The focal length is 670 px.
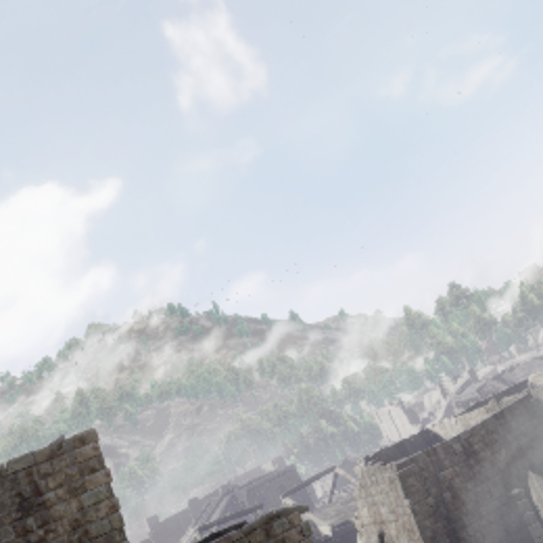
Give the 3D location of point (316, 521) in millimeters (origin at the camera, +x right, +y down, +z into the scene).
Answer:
(2976, 16727, 49934)

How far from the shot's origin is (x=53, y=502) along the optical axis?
20820 millimetres

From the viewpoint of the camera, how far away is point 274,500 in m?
65.4

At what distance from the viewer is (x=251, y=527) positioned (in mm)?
23619

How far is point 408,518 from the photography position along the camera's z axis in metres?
33.1

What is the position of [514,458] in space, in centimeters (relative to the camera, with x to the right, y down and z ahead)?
(1232, 913, 3655)

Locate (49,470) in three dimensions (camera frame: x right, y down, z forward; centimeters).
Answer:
(-672, 577, 2106)

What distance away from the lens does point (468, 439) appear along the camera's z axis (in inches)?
1415

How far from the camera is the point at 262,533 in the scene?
23731 mm

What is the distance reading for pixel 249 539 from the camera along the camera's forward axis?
77.2ft

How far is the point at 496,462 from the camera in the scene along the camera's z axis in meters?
36.1

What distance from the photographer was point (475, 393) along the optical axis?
83.3m
